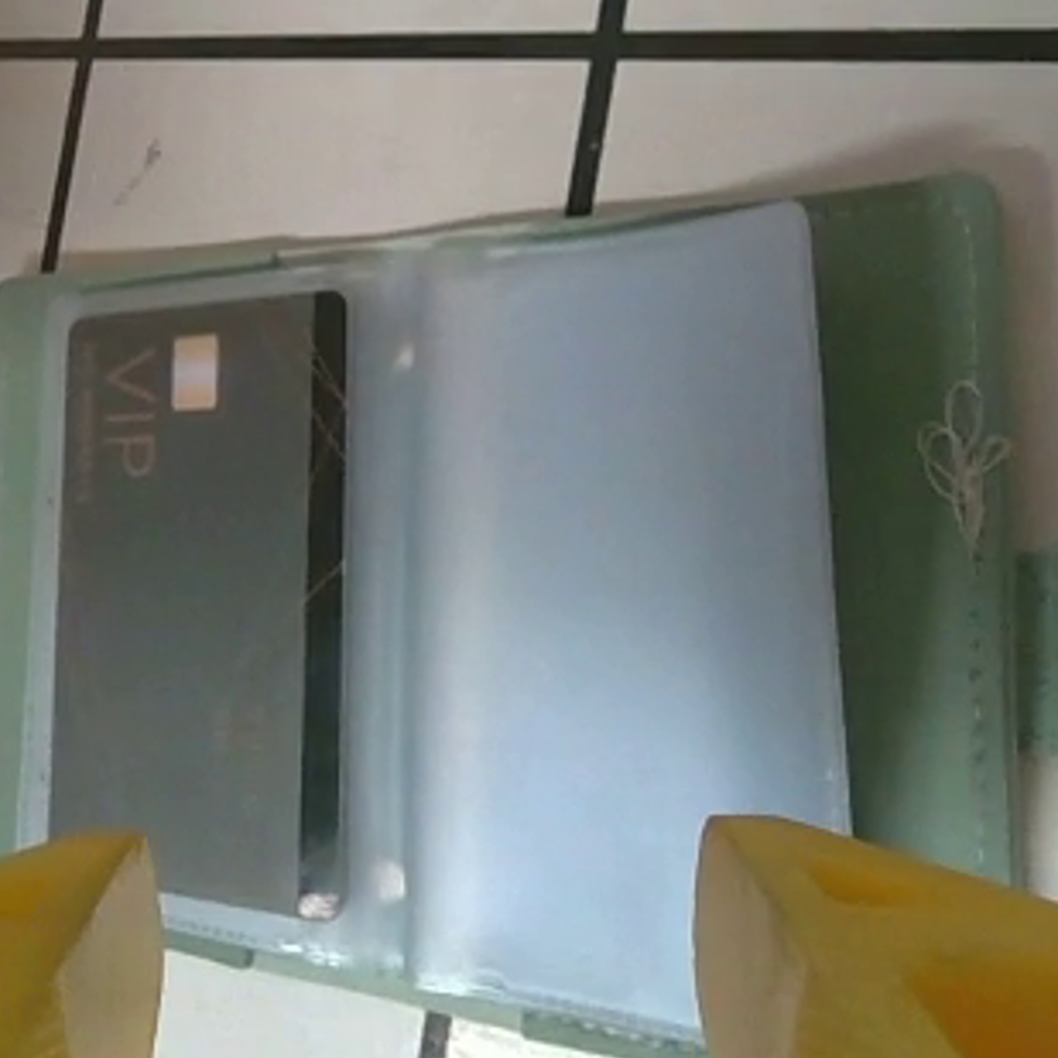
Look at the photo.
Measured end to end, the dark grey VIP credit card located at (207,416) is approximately 8.6 cm.
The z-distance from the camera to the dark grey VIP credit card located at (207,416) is 20.0 cm.
